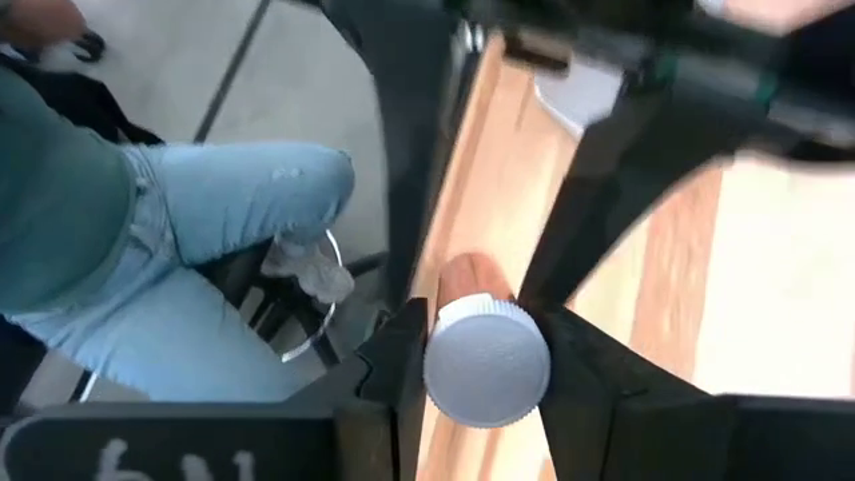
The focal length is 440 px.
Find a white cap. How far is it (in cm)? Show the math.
Pixel: (485, 352)
Edges: (486, 294), (486, 426)
Size in pixels = 426 − 294 = 132 px
Physical size ≈ 2.8 cm
Distance from the camera = focal length × physical size ÷ size in pixels = 440 × 2.8 ÷ 132 = 9.3 cm
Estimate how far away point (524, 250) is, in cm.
37.8
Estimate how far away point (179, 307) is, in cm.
65.9
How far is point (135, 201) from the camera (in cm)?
64.0
